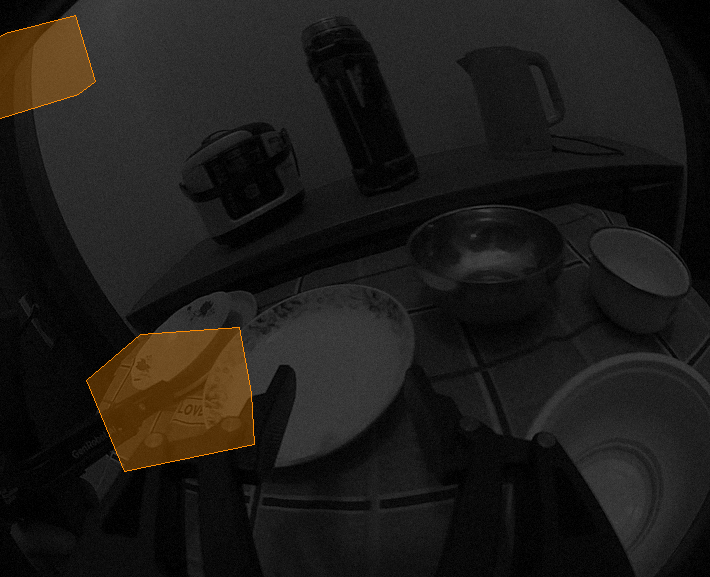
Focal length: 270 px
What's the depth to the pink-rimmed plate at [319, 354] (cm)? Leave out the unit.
22.5
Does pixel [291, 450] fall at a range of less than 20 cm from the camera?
Yes
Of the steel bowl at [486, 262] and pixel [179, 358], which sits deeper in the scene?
pixel [179, 358]
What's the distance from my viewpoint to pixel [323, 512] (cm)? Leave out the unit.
12.0
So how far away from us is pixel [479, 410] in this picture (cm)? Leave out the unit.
14.0
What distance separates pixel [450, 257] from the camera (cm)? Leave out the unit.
22.4
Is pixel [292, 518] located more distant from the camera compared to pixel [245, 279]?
No
